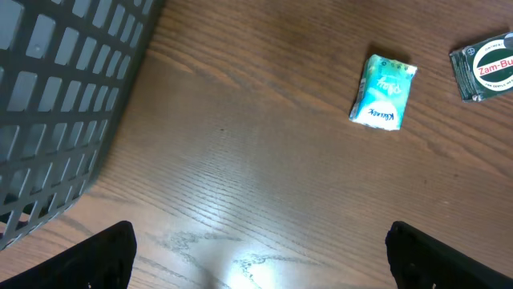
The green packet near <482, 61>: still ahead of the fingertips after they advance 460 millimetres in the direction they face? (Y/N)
N.
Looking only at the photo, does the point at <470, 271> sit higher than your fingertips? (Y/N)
N.
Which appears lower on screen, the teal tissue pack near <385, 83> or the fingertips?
The fingertips.
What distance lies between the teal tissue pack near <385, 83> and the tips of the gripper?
25.3 centimetres.
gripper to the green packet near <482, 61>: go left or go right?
Right.
